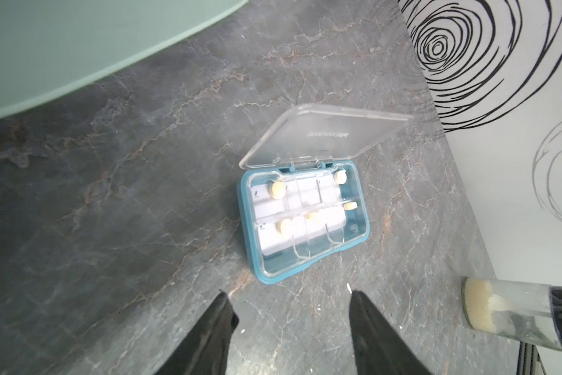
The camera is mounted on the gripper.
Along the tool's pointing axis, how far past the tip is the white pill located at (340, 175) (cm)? Roughly 10.8 centimetres.
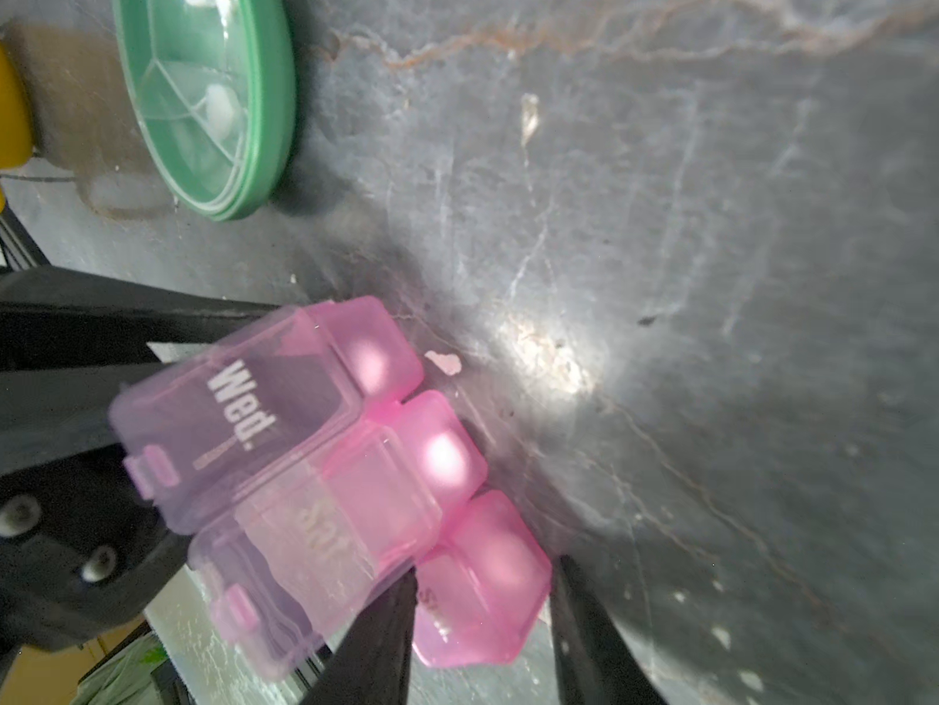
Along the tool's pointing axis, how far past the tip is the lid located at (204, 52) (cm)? Roughly 6.8 centimetres.
